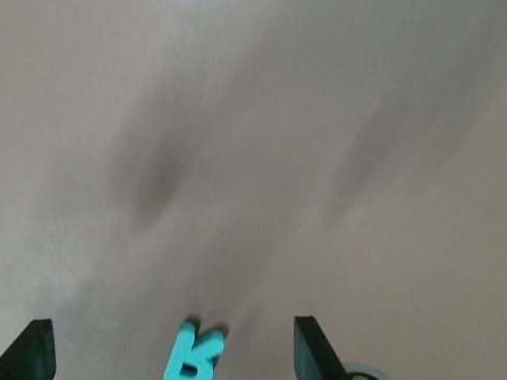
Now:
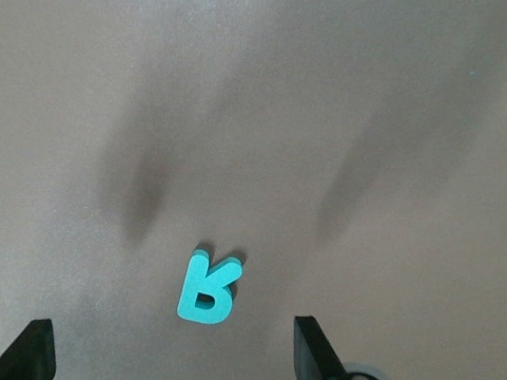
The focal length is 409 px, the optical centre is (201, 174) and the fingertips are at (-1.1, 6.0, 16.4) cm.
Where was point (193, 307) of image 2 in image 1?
[177, 376]
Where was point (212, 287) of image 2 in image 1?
[196, 359]
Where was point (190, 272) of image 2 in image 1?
[177, 343]
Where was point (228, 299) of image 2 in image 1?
[209, 370]
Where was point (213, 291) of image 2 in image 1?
[196, 363]
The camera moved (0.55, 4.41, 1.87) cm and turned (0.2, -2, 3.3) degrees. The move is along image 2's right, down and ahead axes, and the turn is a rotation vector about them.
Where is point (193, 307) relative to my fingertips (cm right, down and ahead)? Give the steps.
Match in image 1: (177, 376)
Lens distortion: small
Corrected for the turn = (177, 376) rotated by (-0.2, 2, -3.3) degrees = (203, 378)
Shift in y = 378 - 307 = 71 px
Pixels from centre = 378 - 174 = 204 px
Depth = (focal length · move down - pixels from centre · move ahead) / shift = (409 · 4.41 - 204 · 1.87) / 71 = (1803.69 - 381.48) / 71 = 1422.21 / 71 = 20.0 cm
Right of the camera = (x - centre x) · depth / focal length = (193 - 201) · 20.0 / 409 = -0.4 cm
Down from the camera = (y - centre y) · depth / focal length = (307 - 174) · 20.0 / 409 = 6.5 cm
Offset = (right, down, depth) - fingertips = (-0.4, 6.5, 20.0) - (-1.1, 6.0, 16.4) = (0.7, 0.5, 3.6) cm
Would closing now pinch that exact spot? no
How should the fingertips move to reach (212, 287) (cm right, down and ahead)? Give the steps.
Match in image 1: (196, 359)
Lens distortion: small
Corrected for the turn = (196, 359) rotated by (-0.2, 2, -3.3) degrees = (221, 360)
Shift in y = 360 - 287 = 73 px
Pixels from centre = 360 - 174 = 186 px
Depth = (focal length · move down - pixels from centre · move ahead) / shift = (409 · 4.41 - 186 · 1.87) / 73 = (1803.69 - 347.82) / 73 = 1455.87 / 73 = 19.9 cm
Right of the camera = (x - centre x) · depth / focal length = (212 - 201) · 19.9 / 409 = 0.5 cm
Down from the camera = (y - centre y) · depth / focal length = (287 - 174) · 19.9 / 409 = 5.5 cm
Offset = (right, down, depth) - fingertips = (0.5, 5.5, 19.9) - (-1.1, 6.0, 16.4) = (1.6, -0.5, 3.5) cm
Would closing now pinch that exact spot? no
